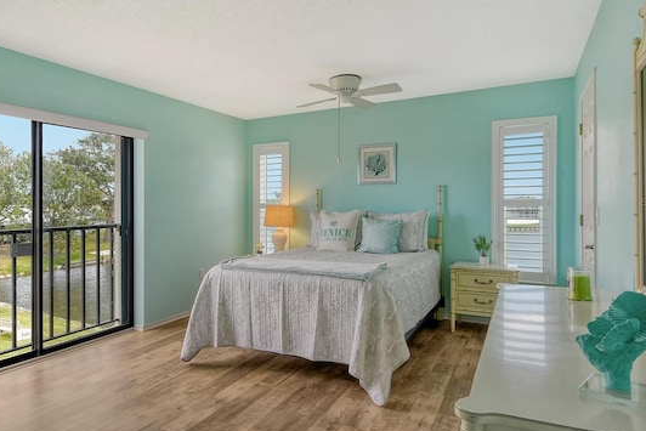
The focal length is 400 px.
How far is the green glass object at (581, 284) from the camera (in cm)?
177.8
